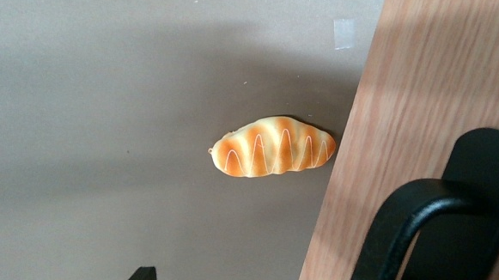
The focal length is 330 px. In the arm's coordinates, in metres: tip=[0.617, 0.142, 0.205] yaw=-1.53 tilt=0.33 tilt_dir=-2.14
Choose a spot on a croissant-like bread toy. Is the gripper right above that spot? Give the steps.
Croissant-like bread toy: pixel (273, 148)
Spot straight below the gripper: (210, 133)
Gap right in the image ≈ 0.058 m
Gap up in the image ≈ -0.010 m
Image right, in the arm's axes = (cos(yaw), sin(yaw)) = (cos(-1.53), sin(-1.53)) = (0.041, -0.999)
Image up, in the arm's axes = (-sin(yaw), cos(yaw)) = (0.999, 0.041)
Move = gap right × image right + gap up × image up = 0.058 × (0.041, -0.999) + (-0.010) × (0.999, 0.041) = (-0.008, -0.058) m
Goal = tip + move = (0.617, 0.142) + (-0.008, -0.058) = (0.609, 0.084) m
Length of the move = √((-0.008)² + (-0.058)²) = 0.059 m
Lined up (within 0.02 m)? 0.059 ≥ 0.02, so no
